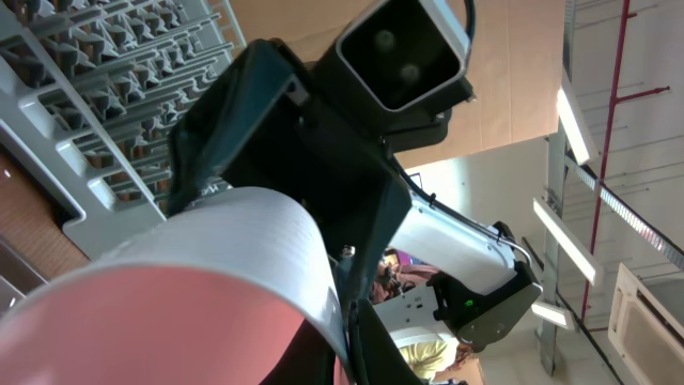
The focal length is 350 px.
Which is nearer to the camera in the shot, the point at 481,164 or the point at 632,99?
the point at 632,99

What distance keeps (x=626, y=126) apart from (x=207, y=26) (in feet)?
11.008

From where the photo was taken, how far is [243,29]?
2.523 ft

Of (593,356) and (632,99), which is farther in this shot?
(593,356)

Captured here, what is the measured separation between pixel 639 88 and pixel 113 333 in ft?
11.724

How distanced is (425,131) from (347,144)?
3.88 inches

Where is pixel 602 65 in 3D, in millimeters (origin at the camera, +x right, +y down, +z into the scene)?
(1978, -974, 2635)

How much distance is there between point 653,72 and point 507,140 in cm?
264.6

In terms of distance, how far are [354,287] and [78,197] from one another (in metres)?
0.313

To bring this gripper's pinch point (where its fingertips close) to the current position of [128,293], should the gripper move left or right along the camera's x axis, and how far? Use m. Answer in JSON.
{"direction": "left", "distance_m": 0.059}

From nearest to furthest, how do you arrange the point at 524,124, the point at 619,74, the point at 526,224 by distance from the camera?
the point at 524,124, the point at 619,74, the point at 526,224

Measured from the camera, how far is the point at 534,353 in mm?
4855

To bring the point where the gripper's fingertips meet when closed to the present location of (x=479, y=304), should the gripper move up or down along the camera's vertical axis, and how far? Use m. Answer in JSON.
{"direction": "down", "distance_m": 0.089}

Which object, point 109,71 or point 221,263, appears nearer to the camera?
point 221,263

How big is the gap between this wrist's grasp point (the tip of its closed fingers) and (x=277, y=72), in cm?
9.8

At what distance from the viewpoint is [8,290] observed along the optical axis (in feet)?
0.918

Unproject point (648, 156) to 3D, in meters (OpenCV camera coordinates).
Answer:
(2.605, -0.309, 2.946)

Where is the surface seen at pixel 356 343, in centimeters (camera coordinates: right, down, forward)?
(0.2, 3.0, 6.9)

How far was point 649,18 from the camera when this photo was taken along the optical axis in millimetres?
2413

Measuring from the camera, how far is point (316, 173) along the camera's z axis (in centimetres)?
18.5

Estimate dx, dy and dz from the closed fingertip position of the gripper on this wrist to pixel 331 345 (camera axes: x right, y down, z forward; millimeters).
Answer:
(-2, -3, -26)

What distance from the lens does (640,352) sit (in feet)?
8.261

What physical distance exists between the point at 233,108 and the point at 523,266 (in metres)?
0.351

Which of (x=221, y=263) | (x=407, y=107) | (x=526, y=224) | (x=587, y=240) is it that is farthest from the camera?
(x=526, y=224)

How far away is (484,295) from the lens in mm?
381

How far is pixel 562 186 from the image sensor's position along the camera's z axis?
11.488ft

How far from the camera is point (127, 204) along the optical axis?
333mm
